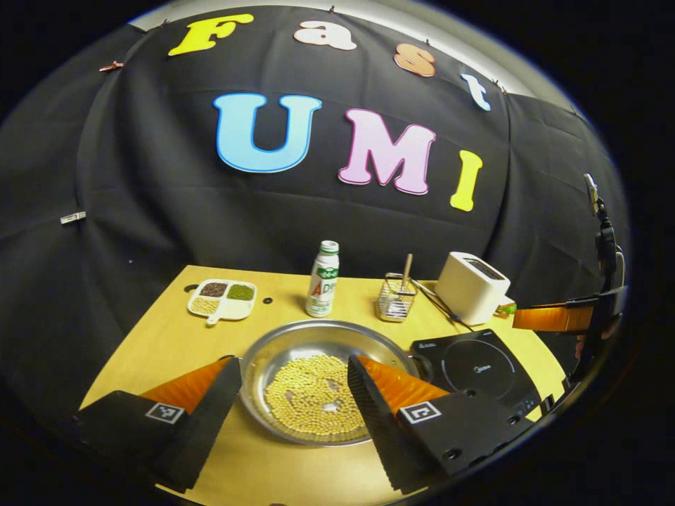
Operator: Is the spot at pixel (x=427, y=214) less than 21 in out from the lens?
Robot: no
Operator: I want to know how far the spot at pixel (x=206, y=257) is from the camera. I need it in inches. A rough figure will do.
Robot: about 25 in
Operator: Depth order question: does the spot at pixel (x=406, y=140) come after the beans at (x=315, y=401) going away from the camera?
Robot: yes
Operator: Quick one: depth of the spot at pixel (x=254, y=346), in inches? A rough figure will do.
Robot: about 13 in
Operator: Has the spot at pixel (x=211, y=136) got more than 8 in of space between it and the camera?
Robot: yes
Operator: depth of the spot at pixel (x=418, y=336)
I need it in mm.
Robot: about 502 mm
